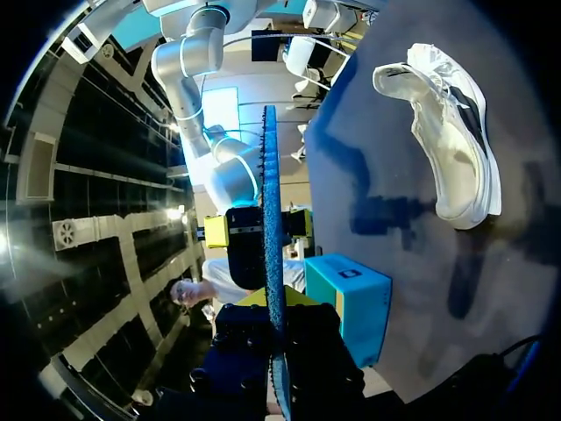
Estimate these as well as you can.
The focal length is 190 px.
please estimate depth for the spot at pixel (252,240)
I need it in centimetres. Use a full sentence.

The distance between the lens and the spot at pixel (252,240) is 23.3 centimetres.

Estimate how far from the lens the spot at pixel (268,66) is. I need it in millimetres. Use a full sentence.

The spot at pixel (268,66) is at a depth of 1991 millimetres.

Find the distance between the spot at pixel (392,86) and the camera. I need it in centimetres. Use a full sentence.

The spot at pixel (392,86) lies at roughly 14.4 centimetres from the camera.

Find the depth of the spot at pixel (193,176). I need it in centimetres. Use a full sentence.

The depth of the spot at pixel (193,176) is 196.8 centimetres.

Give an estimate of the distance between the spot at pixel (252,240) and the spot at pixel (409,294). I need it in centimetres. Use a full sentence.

The straight-line distance between the spot at pixel (252,240) and the spot at pixel (409,294) is 36.1 centimetres.

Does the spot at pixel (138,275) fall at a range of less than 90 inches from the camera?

No.

